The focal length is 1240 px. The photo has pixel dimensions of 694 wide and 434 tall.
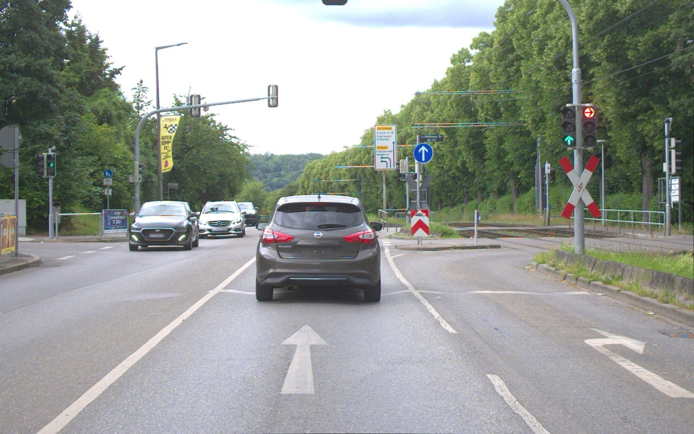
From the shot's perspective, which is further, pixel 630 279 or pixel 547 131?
pixel 547 131

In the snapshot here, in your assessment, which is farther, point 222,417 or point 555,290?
point 555,290

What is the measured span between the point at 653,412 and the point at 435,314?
6984 mm

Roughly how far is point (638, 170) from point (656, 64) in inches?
372

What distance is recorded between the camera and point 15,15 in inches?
1931

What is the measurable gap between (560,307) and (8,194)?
1421 inches

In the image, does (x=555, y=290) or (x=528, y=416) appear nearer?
(x=528, y=416)

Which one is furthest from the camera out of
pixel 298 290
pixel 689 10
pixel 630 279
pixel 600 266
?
pixel 689 10

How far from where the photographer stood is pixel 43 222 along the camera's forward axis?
49.8m

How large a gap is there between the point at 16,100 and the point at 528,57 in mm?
37270

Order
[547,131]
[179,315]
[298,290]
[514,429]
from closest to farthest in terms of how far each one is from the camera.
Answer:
[514,429] → [179,315] → [298,290] → [547,131]

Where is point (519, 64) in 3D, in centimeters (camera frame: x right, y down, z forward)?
(1092, -914, 7723)

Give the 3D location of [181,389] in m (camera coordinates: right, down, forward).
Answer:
(-1.27, 1.37, 9.70)

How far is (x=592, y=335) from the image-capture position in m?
13.5

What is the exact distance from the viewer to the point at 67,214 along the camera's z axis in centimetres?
4957

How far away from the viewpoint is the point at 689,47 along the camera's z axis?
48.3 metres

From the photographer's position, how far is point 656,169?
2135 inches

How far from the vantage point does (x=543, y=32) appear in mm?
63285

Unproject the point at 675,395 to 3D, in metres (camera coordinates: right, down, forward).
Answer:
(2.54, 1.40, 9.50)

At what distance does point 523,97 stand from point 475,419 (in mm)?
70711

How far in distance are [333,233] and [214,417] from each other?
818 cm

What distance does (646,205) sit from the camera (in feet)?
183

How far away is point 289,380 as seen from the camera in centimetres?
1020
